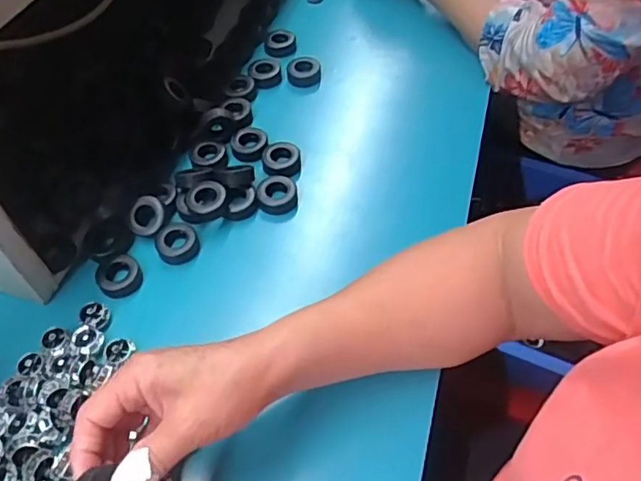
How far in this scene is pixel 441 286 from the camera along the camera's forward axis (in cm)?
38.4

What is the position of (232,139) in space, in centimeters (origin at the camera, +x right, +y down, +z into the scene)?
(-9.2, -10.4, 56.8)

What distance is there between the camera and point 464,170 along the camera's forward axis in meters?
0.573

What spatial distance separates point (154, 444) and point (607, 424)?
23.0 centimetres

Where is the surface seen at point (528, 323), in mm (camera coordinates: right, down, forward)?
(139, 56, 402)

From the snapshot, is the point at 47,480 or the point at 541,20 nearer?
the point at 47,480

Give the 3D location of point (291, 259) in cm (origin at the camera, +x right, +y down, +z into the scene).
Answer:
(-2.7, 1.7, 49.7)

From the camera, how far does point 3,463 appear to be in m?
0.370

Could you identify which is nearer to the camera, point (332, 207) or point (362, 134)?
point (332, 207)

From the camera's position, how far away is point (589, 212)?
1.130ft

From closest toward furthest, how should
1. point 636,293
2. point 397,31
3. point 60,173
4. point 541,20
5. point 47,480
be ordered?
point 636,293
point 47,480
point 60,173
point 541,20
point 397,31

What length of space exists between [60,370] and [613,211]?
0.385m

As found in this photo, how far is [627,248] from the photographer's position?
29.8 cm

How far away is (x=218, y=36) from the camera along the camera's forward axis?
0.816 metres

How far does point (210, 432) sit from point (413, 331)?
147 mm

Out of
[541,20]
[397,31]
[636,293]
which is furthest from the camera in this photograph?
[397,31]

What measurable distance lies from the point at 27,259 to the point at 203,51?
0.338 meters

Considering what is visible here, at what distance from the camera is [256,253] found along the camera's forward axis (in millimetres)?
499

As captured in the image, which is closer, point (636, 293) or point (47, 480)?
point (636, 293)

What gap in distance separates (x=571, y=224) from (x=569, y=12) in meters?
0.320

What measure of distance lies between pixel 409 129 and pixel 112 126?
31.5 centimetres

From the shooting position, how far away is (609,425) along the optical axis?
0.921ft

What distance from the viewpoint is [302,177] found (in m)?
0.549
